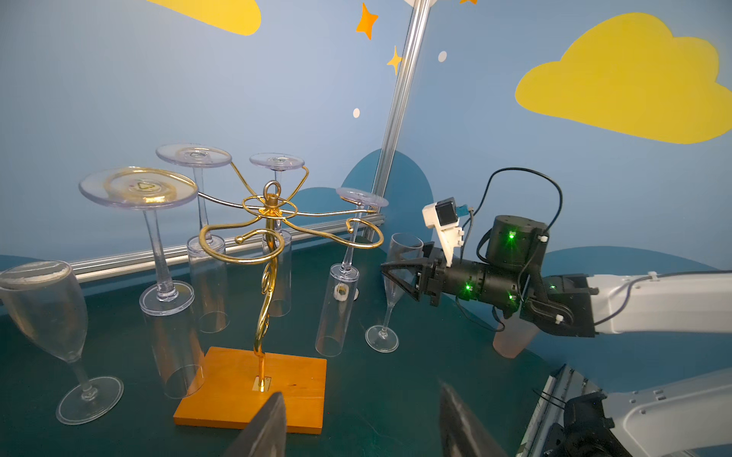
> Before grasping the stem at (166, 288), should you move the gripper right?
No.
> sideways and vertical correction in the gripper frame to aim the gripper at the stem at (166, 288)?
It's 185 mm to the left and 50 mm down.
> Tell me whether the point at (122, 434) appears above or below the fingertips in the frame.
In the frame, the point at (122, 434) is below the fingertips.
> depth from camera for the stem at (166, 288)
Roughly 248 mm from the viewpoint.
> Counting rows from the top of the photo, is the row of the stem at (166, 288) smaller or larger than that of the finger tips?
The row number is smaller for the stem at (166, 288).
